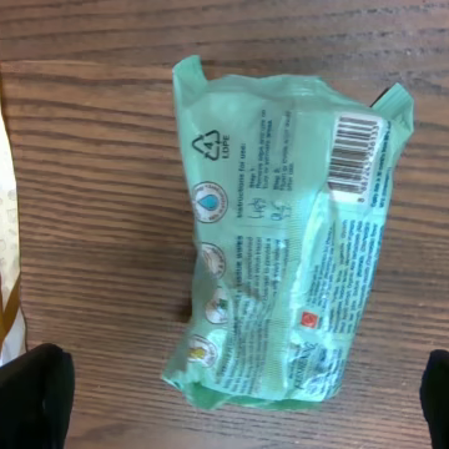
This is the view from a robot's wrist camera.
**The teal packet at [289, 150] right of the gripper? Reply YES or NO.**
YES.

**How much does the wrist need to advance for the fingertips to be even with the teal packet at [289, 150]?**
About 0.031 m.

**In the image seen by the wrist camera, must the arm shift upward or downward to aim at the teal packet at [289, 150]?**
Up.

